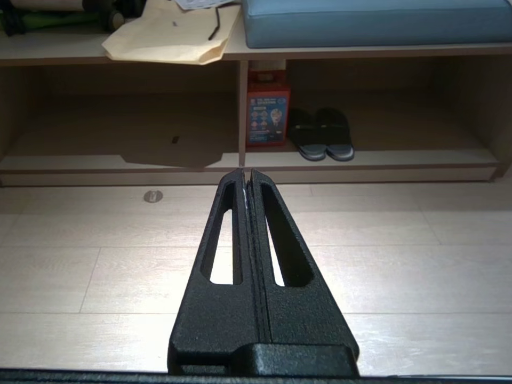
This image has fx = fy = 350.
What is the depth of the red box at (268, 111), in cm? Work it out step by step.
Real size ≈ 23.1 cm
Edge pixels: (268, 71), (268, 145)
Size in pixels = 145 - 71 = 74 px
Distance = focal length · real size / size in pixels = 350 · 23.1 / 74 = 109.3 cm
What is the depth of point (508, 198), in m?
1.036
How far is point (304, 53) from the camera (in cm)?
83.9
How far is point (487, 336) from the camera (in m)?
0.740
